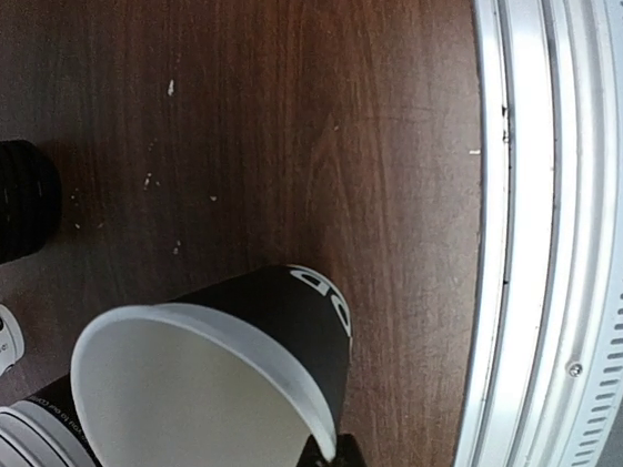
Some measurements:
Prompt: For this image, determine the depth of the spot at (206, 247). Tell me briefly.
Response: The spot at (206, 247) appears at a camera distance of 22.6 centimeters.

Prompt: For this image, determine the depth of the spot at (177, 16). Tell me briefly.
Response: The spot at (177, 16) appears at a camera distance of 20.4 centimeters.

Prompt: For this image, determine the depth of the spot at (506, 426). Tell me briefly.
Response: The spot at (506, 426) appears at a camera distance of 21.0 centimeters.

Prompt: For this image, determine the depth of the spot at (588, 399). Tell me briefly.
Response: The spot at (588, 399) appears at a camera distance of 19.4 centimeters.

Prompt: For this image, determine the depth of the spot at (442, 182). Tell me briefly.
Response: The spot at (442, 182) appears at a camera distance of 19.4 centimeters.

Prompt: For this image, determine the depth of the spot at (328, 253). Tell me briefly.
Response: The spot at (328, 253) appears at a camera distance of 21.3 centimeters.

